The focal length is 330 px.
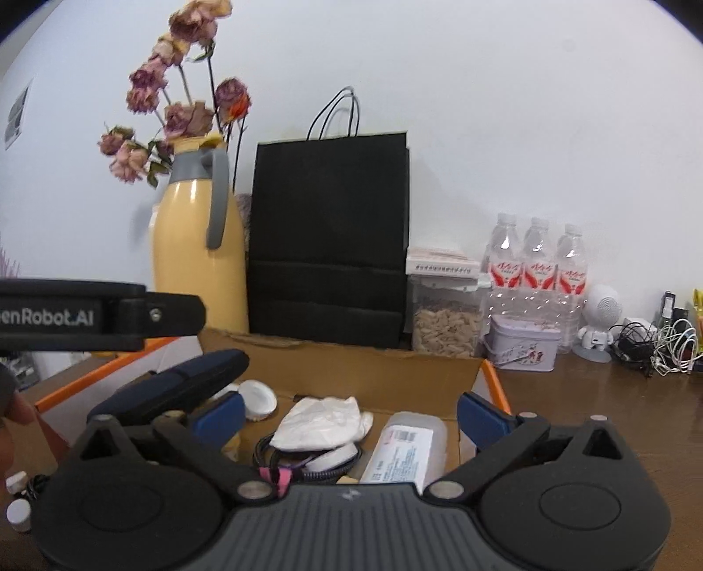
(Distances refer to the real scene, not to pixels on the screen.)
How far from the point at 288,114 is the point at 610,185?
0.64m

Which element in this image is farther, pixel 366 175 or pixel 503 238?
pixel 503 238

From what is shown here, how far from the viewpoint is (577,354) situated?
0.48m

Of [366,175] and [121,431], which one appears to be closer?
[121,431]

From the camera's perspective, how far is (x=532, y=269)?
0.47 metres

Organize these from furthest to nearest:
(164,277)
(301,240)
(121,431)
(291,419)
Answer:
(301,240)
(164,277)
(291,419)
(121,431)

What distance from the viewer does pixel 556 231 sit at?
1.609 ft

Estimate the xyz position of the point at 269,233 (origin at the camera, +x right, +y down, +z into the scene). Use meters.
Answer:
(-0.134, -0.136, 0.504)

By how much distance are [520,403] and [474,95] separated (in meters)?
0.52

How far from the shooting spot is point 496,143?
47.8 cm

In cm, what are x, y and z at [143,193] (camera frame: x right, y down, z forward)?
(-53.6, -31.6, 66.8)

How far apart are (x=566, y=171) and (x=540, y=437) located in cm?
59.0

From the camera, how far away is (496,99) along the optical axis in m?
0.45

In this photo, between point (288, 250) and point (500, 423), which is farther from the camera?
point (288, 250)

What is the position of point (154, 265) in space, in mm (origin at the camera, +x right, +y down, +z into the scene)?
(-283, -74, 402)

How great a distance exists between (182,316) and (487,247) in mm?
522

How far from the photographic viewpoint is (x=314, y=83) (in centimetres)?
51.6

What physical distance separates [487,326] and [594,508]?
46.3cm

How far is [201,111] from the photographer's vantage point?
38.5 centimetres

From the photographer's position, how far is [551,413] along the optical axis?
0.32 metres

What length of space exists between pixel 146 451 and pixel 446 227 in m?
0.55

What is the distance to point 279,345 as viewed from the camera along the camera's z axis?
33.5 cm

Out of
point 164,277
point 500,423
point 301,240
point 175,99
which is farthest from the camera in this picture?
point 175,99
